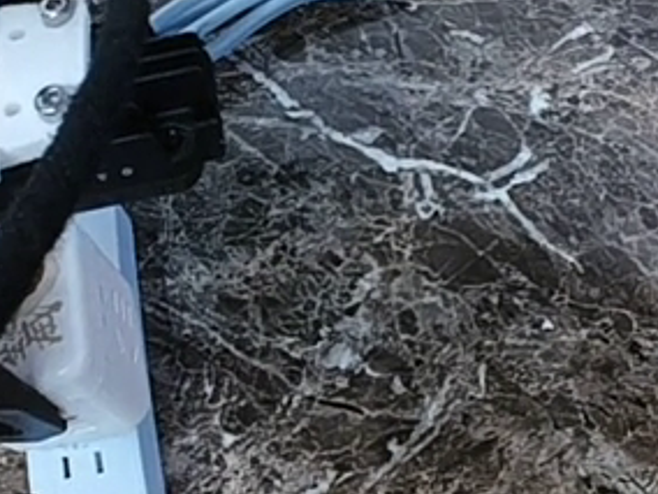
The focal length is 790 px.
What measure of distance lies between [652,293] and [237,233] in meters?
0.166

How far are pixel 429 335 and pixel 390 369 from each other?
0.020 metres

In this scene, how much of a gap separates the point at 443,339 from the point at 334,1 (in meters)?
0.173

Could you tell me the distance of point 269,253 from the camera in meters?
0.316

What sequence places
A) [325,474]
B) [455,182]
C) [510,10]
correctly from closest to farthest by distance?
[325,474] → [455,182] → [510,10]

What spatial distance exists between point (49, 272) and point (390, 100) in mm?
173

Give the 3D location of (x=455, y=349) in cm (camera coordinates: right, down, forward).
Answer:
(4.6, 3.8, 29.0)

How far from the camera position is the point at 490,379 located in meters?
0.284

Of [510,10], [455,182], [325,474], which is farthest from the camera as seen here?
[510,10]

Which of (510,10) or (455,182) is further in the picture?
(510,10)

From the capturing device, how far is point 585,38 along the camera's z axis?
33.9 centimetres

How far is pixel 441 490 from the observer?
27.0 centimetres

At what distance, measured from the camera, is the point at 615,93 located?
1.067ft

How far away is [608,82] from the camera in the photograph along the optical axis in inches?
12.94

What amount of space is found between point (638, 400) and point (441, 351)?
0.247 feet

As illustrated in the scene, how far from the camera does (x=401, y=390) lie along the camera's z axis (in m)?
0.287

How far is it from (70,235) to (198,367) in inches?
3.51

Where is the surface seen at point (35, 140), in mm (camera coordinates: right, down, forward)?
(-54, -18, 138)

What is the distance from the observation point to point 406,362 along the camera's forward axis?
0.291 metres

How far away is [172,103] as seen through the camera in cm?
15.4

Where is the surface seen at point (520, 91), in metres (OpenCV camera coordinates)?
(0.083, -0.067, 0.332)
